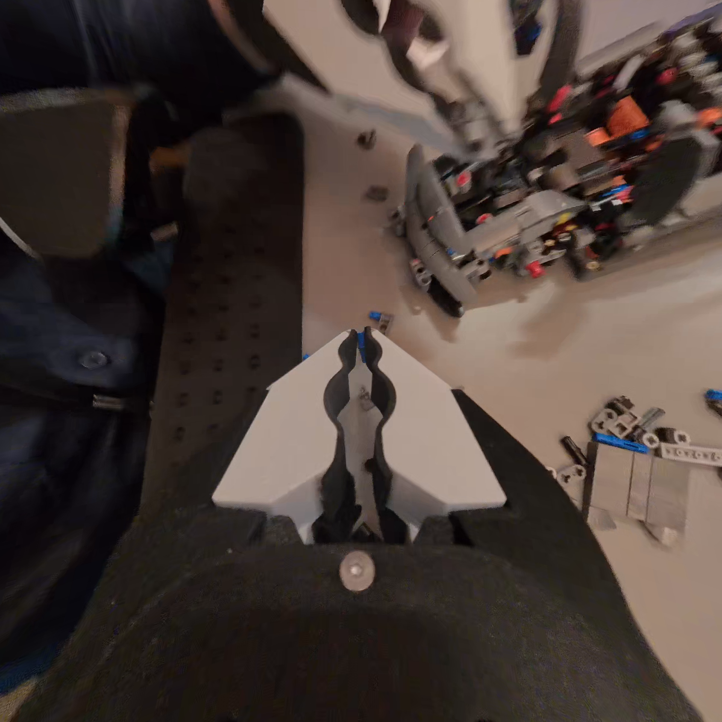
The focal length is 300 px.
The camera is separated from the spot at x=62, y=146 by 16.9 cm.
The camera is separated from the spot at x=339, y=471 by 7.4 cm.
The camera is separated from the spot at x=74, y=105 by 17.4 cm.
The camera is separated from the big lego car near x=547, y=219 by 15.7 cm.
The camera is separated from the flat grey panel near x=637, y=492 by 15.1 cm.
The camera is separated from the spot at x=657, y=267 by 18.6 cm.
